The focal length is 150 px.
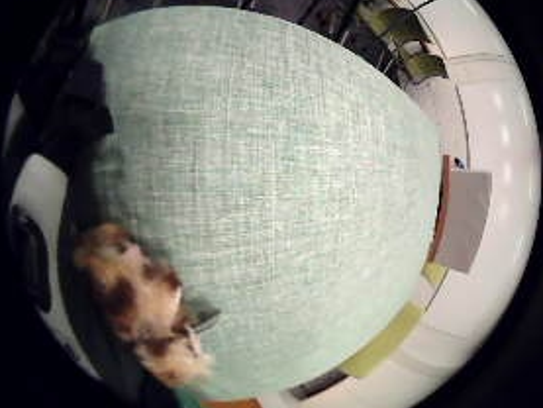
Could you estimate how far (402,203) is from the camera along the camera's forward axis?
0.272 feet

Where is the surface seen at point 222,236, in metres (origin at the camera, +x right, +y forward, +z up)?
(-0.018, 0.051, -0.012)

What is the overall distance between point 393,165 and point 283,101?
3.02 inches

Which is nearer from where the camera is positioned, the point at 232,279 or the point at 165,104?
the point at 165,104

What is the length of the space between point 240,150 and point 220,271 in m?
0.047

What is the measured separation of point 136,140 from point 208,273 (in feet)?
0.183

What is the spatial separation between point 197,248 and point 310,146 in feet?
0.193

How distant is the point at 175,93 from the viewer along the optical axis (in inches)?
1.37

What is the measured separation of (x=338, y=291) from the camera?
0.079m

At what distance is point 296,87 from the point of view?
0.049 metres

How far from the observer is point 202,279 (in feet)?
0.174

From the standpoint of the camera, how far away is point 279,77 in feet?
0.157

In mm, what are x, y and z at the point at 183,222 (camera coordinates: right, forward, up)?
(-31, 47, -7)

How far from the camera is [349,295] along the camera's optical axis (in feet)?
0.271

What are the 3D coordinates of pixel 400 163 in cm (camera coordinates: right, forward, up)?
(8.6, 7.6, 2.5)

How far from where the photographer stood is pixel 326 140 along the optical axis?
0.059 metres

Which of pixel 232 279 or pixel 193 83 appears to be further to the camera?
pixel 232 279

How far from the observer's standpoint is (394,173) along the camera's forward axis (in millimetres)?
73

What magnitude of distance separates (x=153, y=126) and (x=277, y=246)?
0.063 meters

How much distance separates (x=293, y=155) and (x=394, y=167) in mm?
71
